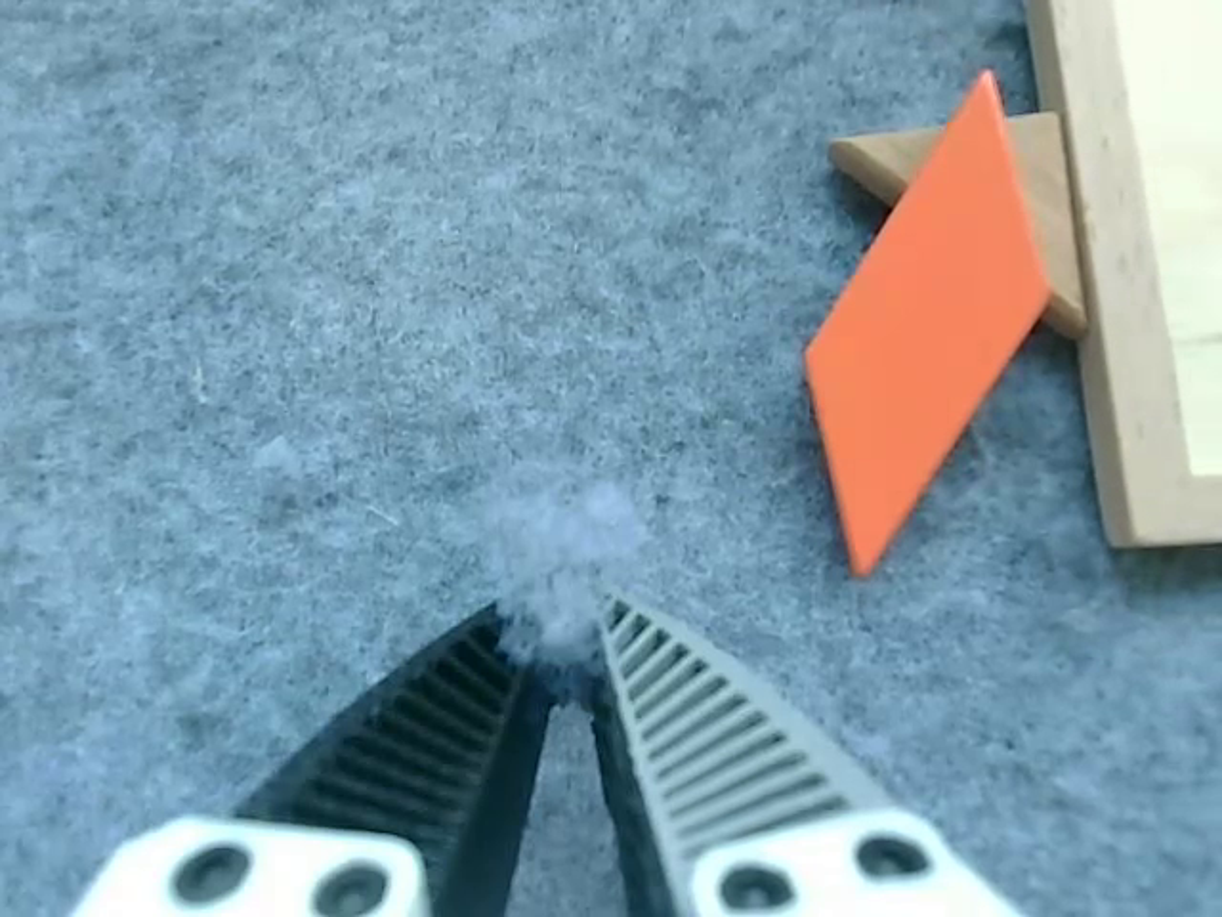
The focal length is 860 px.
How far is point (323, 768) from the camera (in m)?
0.085
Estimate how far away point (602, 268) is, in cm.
13.6
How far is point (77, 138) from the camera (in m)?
0.146
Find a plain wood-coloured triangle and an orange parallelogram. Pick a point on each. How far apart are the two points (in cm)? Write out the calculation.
Plain wood-coloured triangle: pixel (898, 163), depth: about 12.7 cm
Orange parallelogram: pixel (928, 323), depth: about 11.6 cm
Difference in the image plane: about 2.5 cm
Depth difference = 12.7 - 11.6 = 1.1 cm
Total distance = sqrt(difference in the image plane^2 + depth difference^2) = sqrt(2.5^2 + 1.1^2) = 2.7 cm
